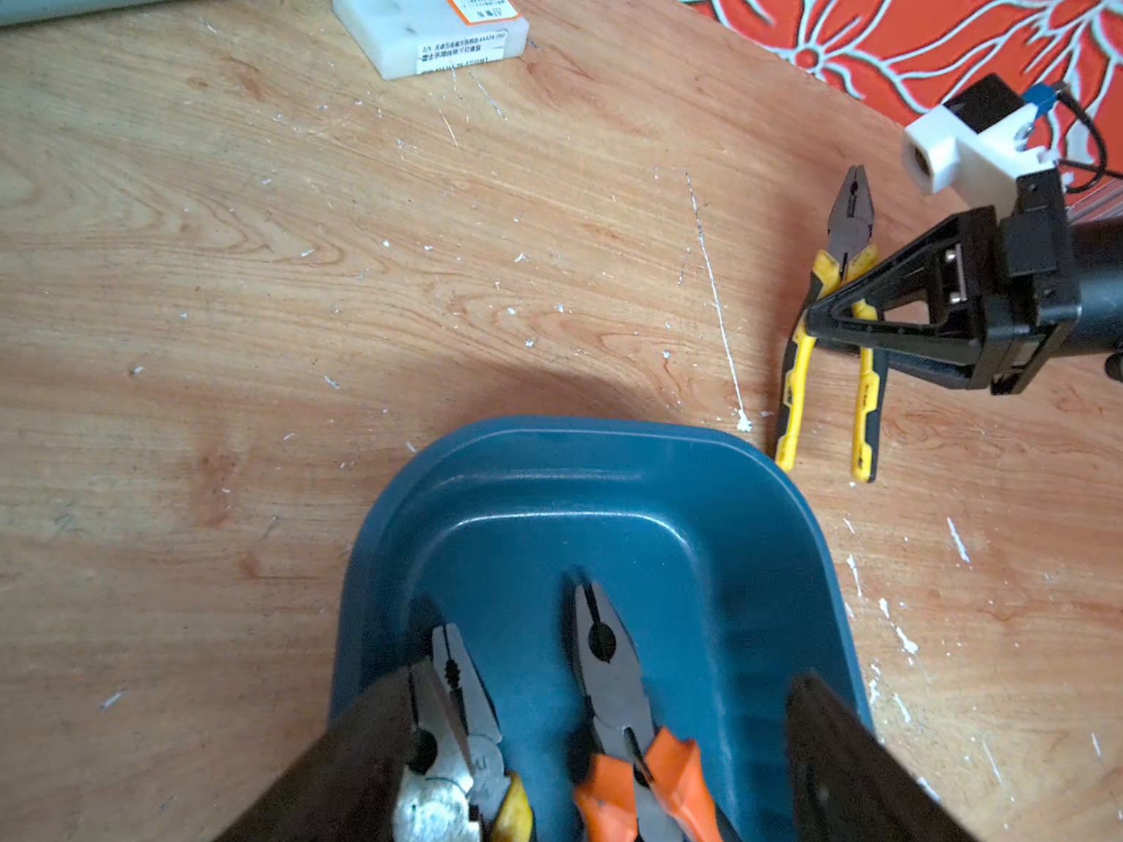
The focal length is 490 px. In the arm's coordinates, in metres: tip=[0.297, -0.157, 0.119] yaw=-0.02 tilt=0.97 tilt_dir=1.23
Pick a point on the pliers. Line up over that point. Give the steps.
Pliers: at (847, 258)
Going straight down, the gripper lands at: (487, 682)
Offset right in the image ≈ 0.187 m
Offset up in the image ≈ 0.206 m
Image right, in the arm's axes = (cos(yaw), sin(yaw)) = (cos(-0.02), sin(-0.02)) = (1.000, -0.020)
Image up, in the arm's axes = (-sin(yaw), cos(yaw)) = (0.020, 1.000)
Move = offset right × image right + offset up × image up = 0.187 × (1.000, -0.020) + 0.206 × (0.020, 1.000) = (0.191, 0.202) m
Target = tip + move = (0.297, -0.157) + (0.191, 0.202) = (0.488, 0.045) m
Distance to move = √(0.191² + 0.202²) = 0.278 m
Lined up to begin with (within 0.02 m)? 0.278 ≥ 0.02, so no
